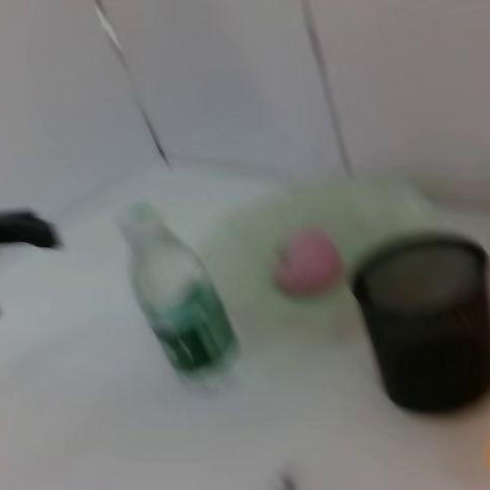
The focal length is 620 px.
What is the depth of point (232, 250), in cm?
61.5
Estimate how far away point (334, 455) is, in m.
0.398
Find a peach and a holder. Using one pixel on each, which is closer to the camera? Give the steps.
Peach: at (309, 260), depth ≈ 54.3 cm
Holder: at (432, 317), depth ≈ 37.8 cm
Compare the depths: 37.8 < 54.3
Closer to the camera: holder
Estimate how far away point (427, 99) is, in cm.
56.6
